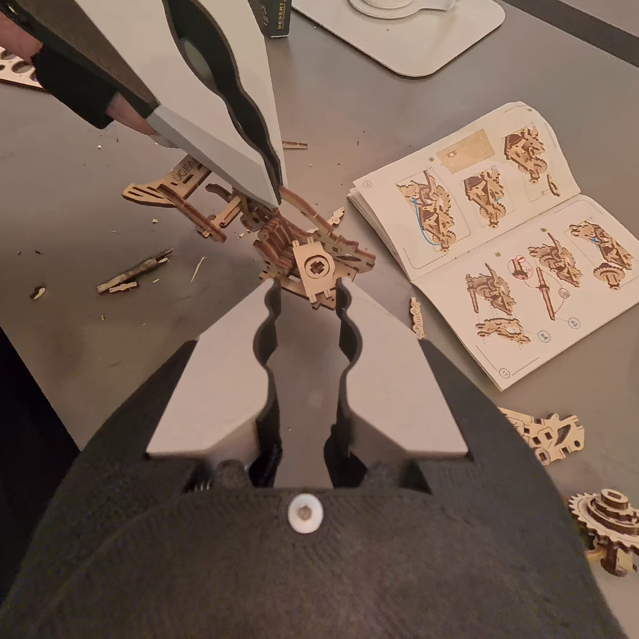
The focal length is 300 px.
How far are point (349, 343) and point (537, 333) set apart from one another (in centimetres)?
16.0

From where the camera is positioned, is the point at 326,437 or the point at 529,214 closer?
the point at 326,437

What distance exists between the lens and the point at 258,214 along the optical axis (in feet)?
0.519

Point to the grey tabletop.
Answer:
[338,109]

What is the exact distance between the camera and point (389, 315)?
106 millimetres

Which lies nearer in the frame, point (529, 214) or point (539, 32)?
point (529, 214)

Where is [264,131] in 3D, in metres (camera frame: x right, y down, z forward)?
(-0.024, -0.084, 0.127)

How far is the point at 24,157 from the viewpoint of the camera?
23.6 cm

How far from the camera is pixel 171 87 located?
0.099m

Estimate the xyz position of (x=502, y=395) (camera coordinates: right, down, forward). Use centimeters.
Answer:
(11.3, 4.6, 19.0)

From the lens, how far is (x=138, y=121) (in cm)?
11.5

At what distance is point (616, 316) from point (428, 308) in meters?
0.124

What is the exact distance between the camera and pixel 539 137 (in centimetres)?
23.1

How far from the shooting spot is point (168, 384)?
0.077m

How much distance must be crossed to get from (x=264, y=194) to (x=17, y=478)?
0.688 ft

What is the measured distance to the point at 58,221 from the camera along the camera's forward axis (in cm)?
21.8

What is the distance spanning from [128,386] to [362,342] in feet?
0.535
